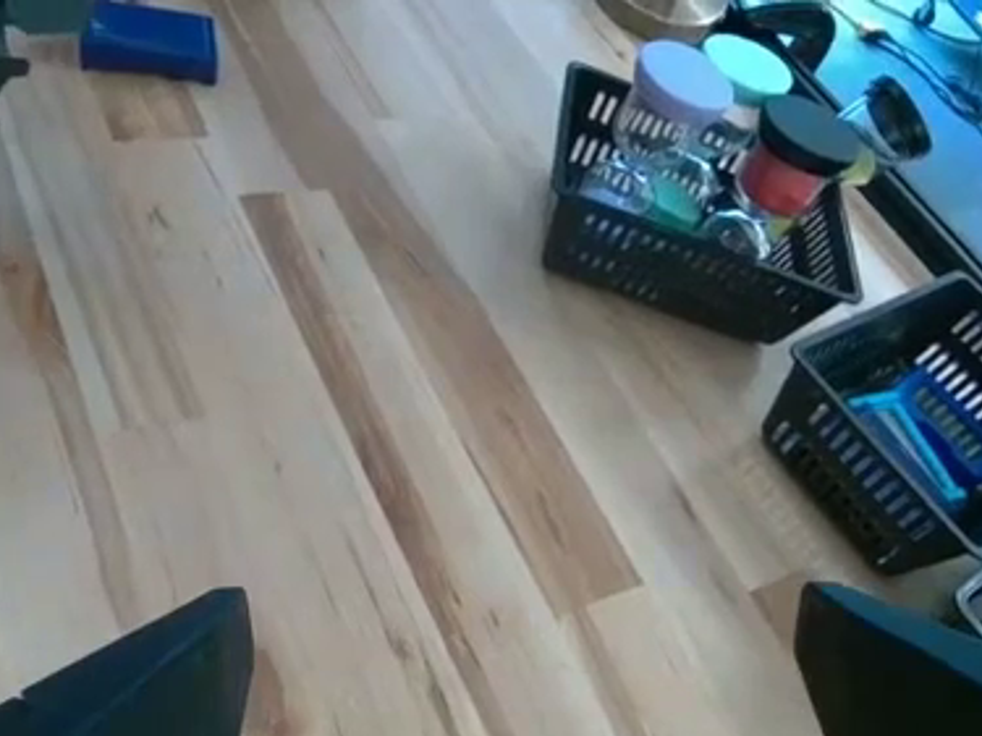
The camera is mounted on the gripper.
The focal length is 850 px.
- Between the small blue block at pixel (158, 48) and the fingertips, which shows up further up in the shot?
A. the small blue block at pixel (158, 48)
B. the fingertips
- A
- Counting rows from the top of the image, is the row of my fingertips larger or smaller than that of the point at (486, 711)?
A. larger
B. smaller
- B
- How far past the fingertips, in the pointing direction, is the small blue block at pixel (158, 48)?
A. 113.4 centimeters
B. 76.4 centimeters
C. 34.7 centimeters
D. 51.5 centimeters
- C
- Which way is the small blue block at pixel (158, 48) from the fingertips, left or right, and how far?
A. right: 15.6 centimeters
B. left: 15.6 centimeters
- B
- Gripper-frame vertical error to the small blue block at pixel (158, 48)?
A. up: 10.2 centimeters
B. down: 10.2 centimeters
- A
